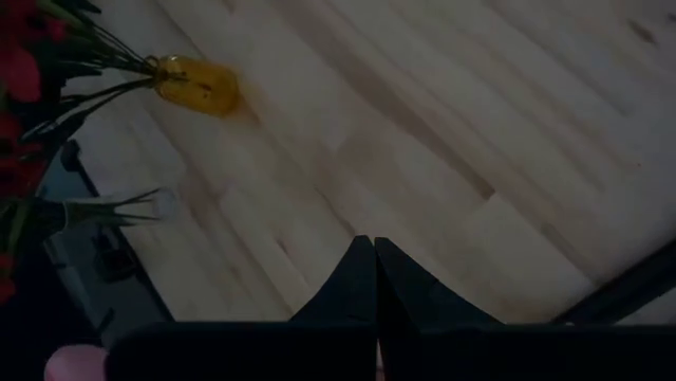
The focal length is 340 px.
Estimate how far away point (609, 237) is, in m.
0.290
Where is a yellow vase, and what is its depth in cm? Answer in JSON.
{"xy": [198, 86], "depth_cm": 41.1}
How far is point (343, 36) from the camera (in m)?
0.390
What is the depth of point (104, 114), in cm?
59.3
